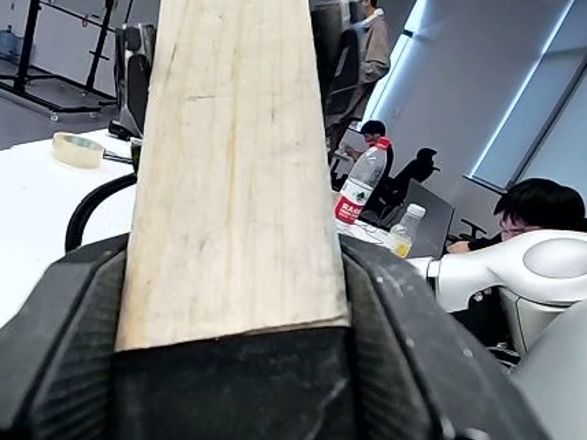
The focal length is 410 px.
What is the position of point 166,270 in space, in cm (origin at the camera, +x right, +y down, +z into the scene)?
(-2.4, 1.0, 7.7)

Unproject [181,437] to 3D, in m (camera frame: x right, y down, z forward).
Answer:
(-0.018, 0.036, 0.066)

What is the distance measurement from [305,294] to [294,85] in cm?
5.5

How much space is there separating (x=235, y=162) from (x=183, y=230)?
2.0cm

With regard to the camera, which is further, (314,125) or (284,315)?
(314,125)

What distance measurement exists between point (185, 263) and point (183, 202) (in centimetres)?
1.5

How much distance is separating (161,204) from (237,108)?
0.104 ft

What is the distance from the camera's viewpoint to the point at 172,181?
0.088 meters

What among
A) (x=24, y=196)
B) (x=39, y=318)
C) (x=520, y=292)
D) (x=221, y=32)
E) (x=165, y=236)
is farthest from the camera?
(x=24, y=196)

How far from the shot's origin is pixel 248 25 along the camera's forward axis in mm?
115

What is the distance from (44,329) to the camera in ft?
0.185

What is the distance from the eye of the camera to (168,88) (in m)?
0.104

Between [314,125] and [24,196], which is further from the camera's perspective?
[24,196]

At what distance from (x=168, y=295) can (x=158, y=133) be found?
42mm

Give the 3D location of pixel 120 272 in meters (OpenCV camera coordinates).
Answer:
(-0.033, 0.010, 0.075)

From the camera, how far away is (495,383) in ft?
0.190

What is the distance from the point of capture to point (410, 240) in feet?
3.487

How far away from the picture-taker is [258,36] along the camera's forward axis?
113 millimetres

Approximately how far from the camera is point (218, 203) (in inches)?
3.37

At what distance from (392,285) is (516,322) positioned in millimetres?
301

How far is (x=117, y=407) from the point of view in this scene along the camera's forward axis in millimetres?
67

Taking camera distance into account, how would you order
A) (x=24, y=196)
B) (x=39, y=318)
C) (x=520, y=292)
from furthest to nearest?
(x=24, y=196) → (x=520, y=292) → (x=39, y=318)
